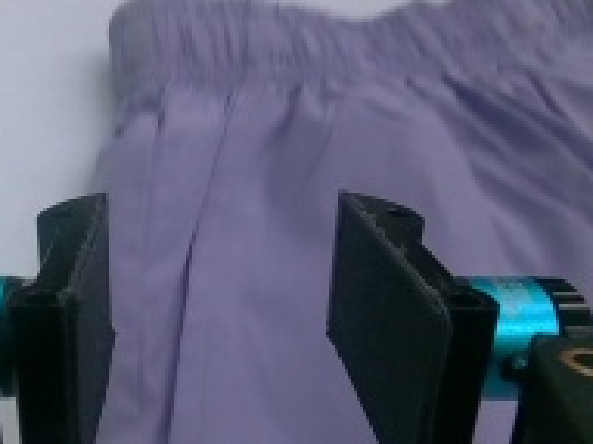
From the viewpoint of this photo, pixel (29, 355) is seven centimetres away.
Of the pair pixel (128, 380) and pixel (451, 402), the one farther out is pixel (128, 380).
Of pixel (315, 69) and pixel (212, 172), the one sitting further away is pixel (315, 69).
The distance separating pixel (492, 163) and pixel (29, 355) is roughly twenty-one centimetres.
The range from the camera to pixel (166, 20) is twenty-three centimetres.
